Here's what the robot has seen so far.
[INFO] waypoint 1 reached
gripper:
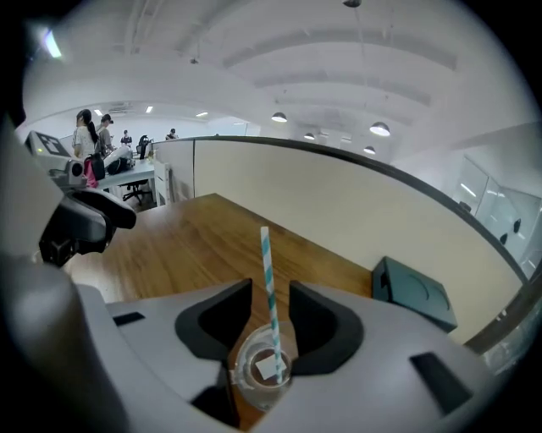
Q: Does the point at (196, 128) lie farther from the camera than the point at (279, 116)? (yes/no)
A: Yes
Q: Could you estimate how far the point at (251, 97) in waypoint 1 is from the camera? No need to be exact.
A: 11 feet
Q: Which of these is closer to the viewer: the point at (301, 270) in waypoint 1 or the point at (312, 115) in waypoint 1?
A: The point at (301, 270) in waypoint 1
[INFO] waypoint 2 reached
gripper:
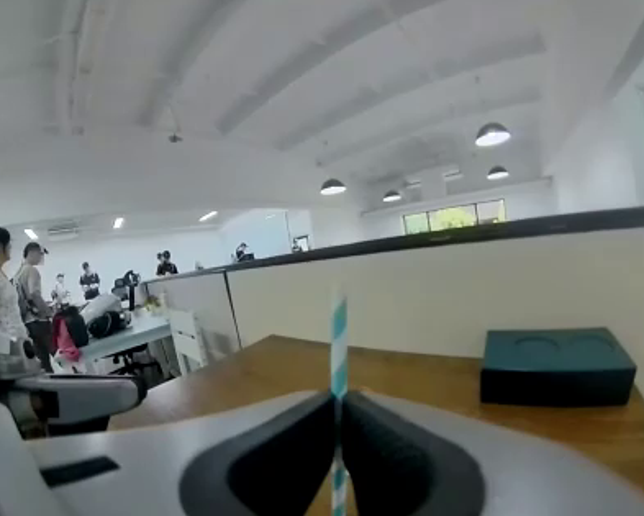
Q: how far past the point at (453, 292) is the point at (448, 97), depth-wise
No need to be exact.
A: 10 feet
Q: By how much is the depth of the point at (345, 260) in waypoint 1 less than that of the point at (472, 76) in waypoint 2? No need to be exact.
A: 8 feet
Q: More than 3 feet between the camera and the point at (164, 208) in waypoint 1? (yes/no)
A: No
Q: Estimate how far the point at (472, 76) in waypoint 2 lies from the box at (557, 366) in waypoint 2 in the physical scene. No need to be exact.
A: 15 feet
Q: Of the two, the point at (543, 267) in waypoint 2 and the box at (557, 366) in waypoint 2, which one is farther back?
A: The point at (543, 267) in waypoint 2
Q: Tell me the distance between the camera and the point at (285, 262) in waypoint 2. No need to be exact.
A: 3 feet
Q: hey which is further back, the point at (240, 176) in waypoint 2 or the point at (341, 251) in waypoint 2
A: The point at (240, 176) in waypoint 2
